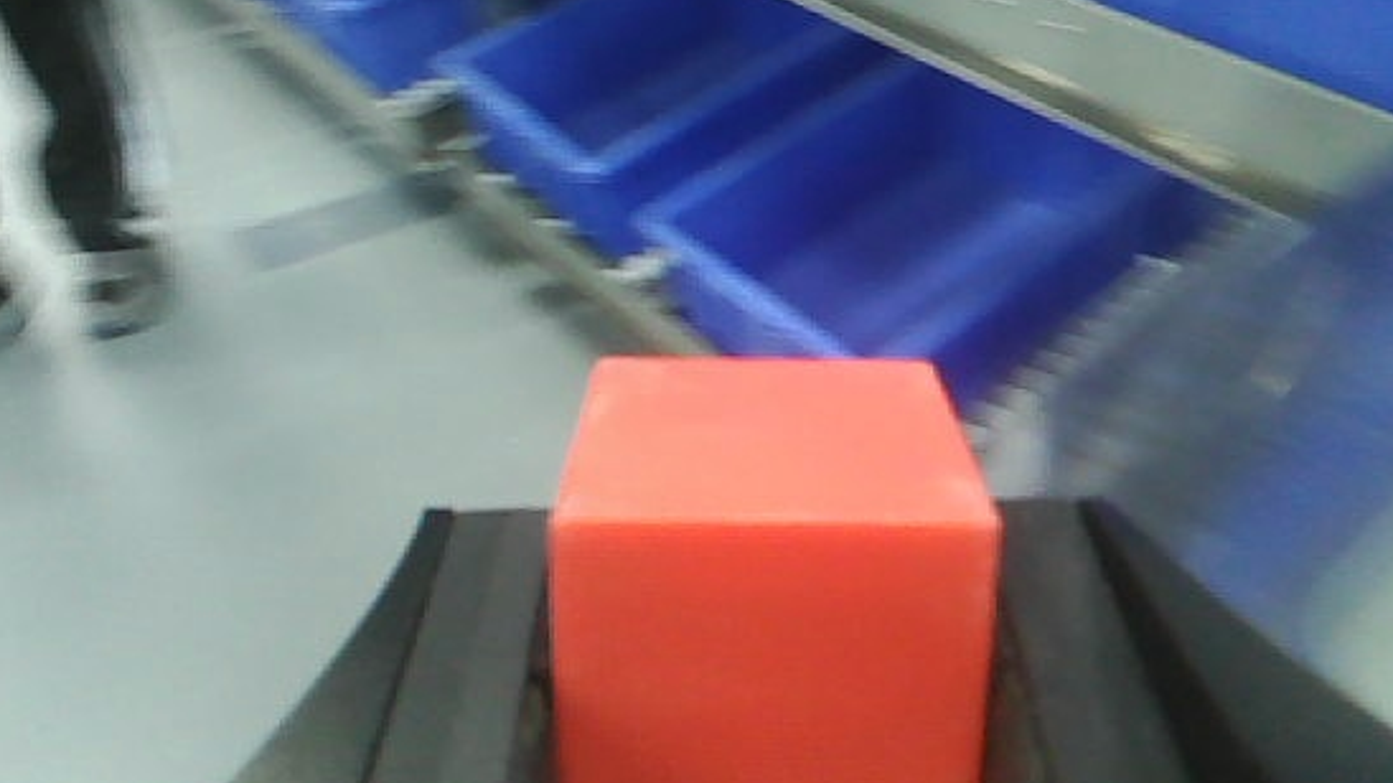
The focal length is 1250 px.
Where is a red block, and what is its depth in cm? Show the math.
Position in the image: (776, 527)
Endpoints: (554, 620), (991, 624)
Apparent span = √((991 − 554)² + (624 − 620)²) = 437 px
True span ≈ 3.3 cm
Distance from the camera = focal length × true span / apparent span = 1250 × 3.3 / 437 = 9.4 cm
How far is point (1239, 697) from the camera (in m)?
0.081
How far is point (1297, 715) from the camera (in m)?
0.079
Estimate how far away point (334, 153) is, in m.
2.109
